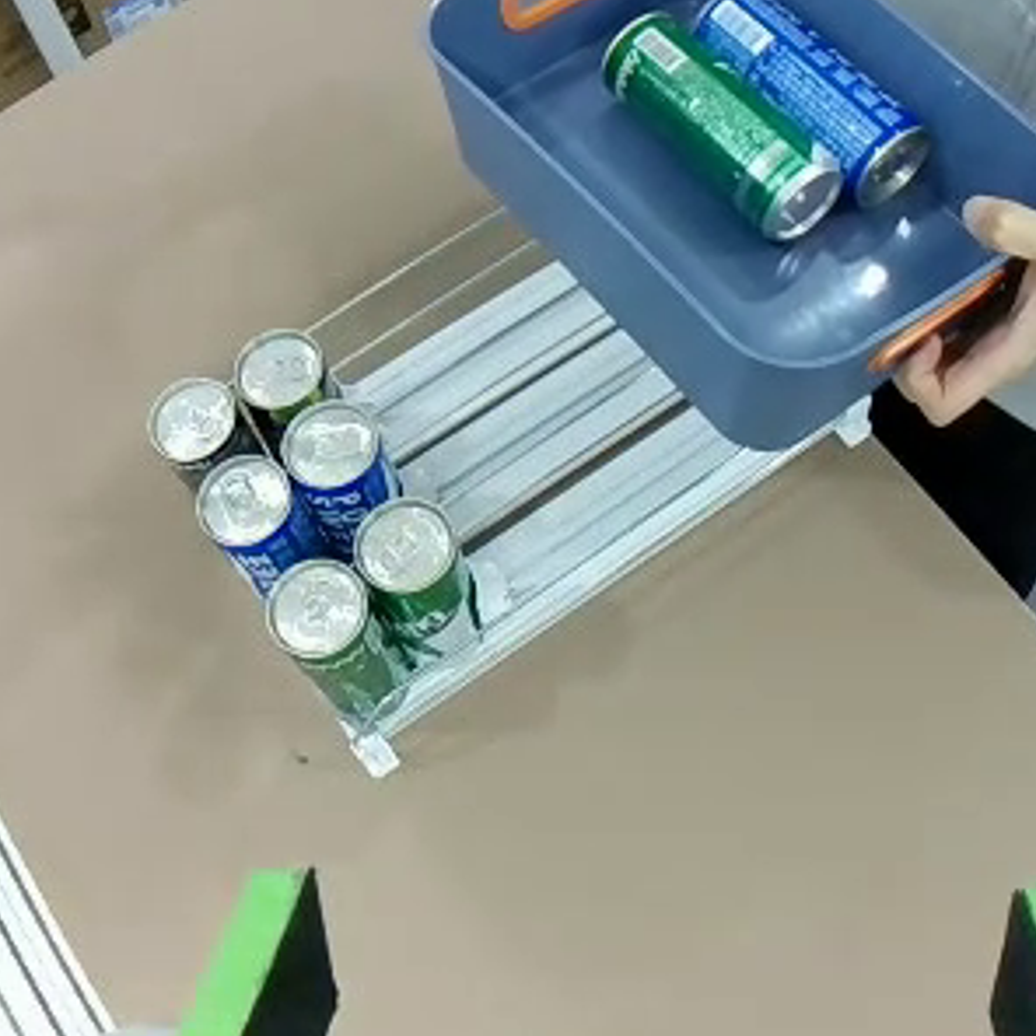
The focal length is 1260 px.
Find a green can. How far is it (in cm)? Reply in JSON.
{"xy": [726, 131], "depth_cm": 58.7}
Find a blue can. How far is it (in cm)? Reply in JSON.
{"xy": [750, 26], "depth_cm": 60.6}
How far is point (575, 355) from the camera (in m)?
0.821
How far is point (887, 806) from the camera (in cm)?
71.6
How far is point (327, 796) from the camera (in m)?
0.718
